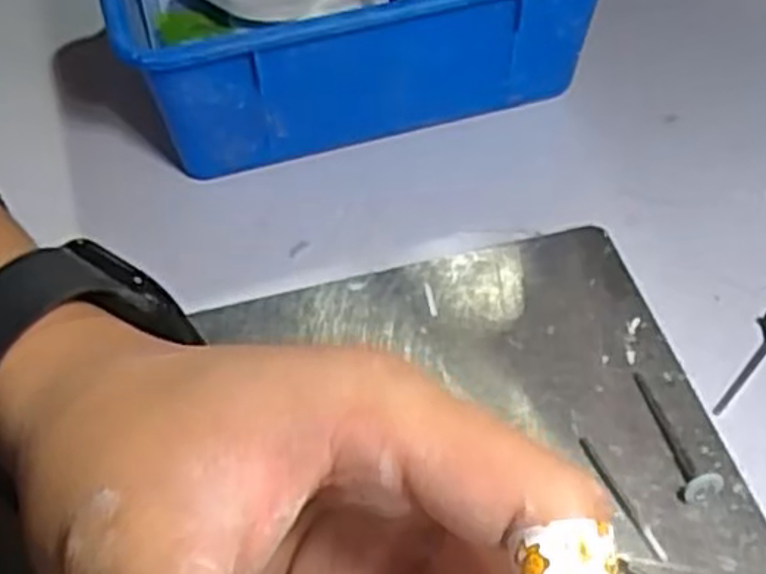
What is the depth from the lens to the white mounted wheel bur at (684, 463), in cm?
28.0
